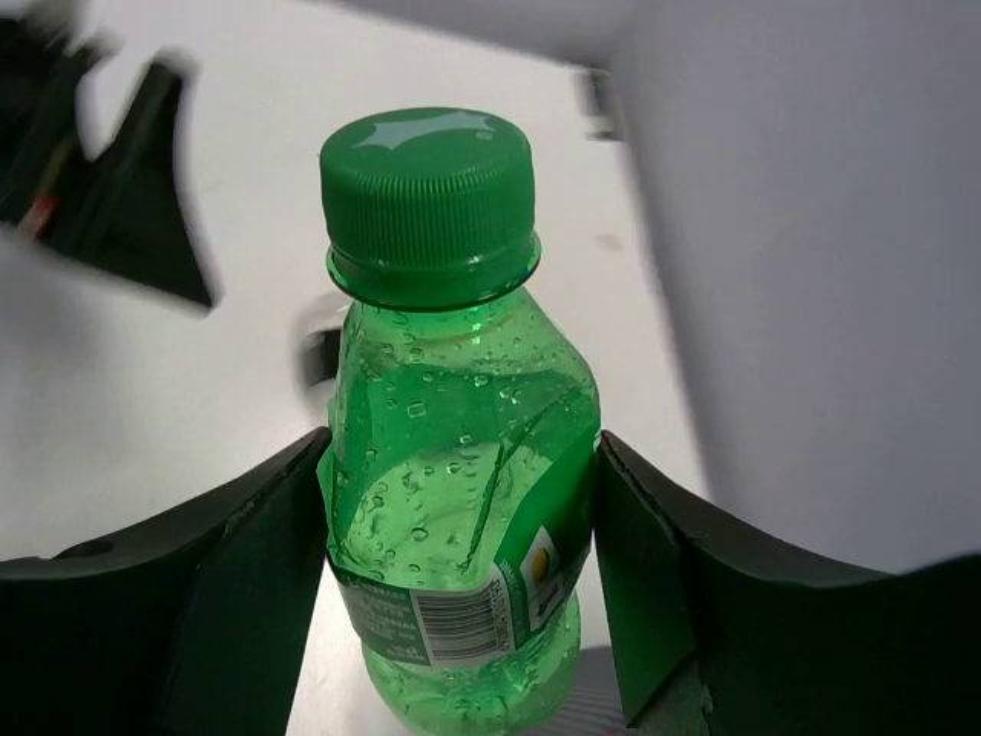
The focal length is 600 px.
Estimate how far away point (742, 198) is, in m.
0.65
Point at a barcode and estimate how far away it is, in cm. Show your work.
Position in the image: (465, 627)
Endpoints: (423, 633), (509, 608)
Span in pixels = √((509 - 423)² + (633 - 608)²) = 90 px
Real span ≈ 1.7 cm
Distance = focal length · real span / span in pixels = 600 · 1.7 / 90 = 11.3 cm
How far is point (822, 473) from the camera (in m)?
0.57
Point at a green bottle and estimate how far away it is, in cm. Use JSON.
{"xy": [465, 407], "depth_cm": 10.5}
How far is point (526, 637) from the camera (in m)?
0.13
